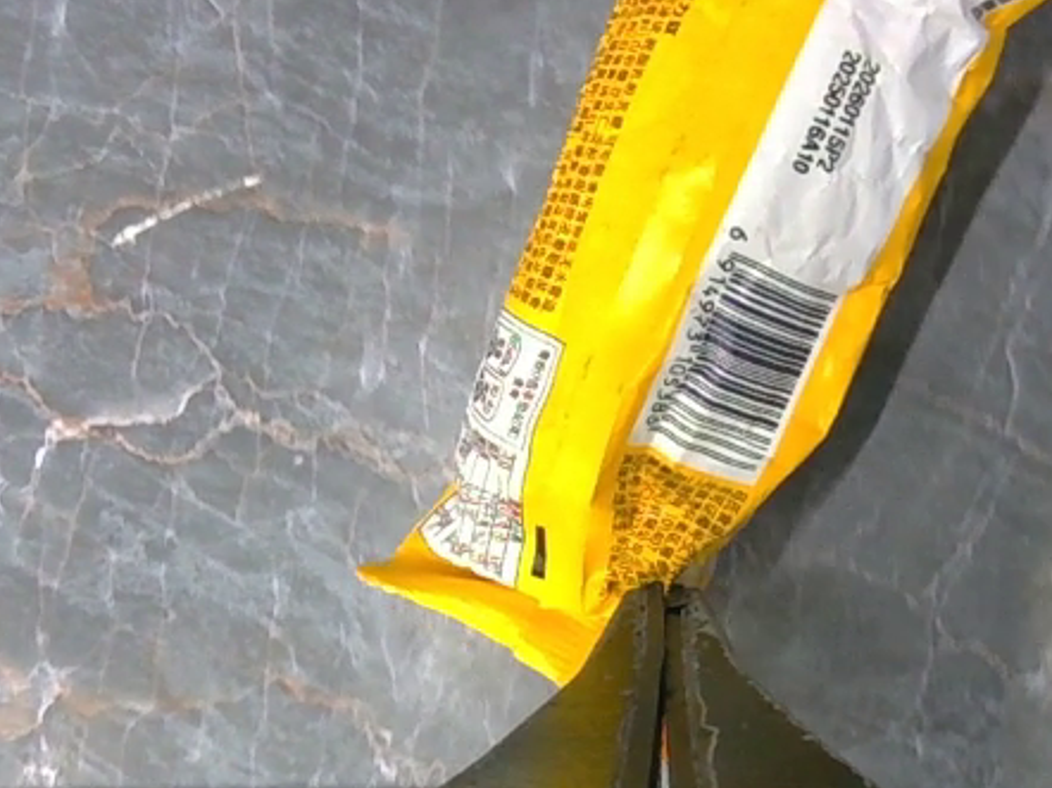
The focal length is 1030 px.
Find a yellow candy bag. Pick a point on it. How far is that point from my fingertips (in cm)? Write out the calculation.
Where the fingertips would meet: at (664, 610), depth ≈ 15.0 cm
Yellow candy bag: at (803, 39), depth ≈ 12.8 cm
Ahead = object depth - fingertip depth = 12.8 - 15.0 = -2.2 cm
Right of the fingertips ≈ 1.7 cm
Down from the fingertips ≈ -7.3 cm
Distance = √(ahead² + right² + down²) = √((-2.2)² + 1.7² + (-7.3)²) = 7.8 cm
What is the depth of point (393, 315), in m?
0.179
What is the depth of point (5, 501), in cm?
20.2
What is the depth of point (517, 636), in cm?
14.7
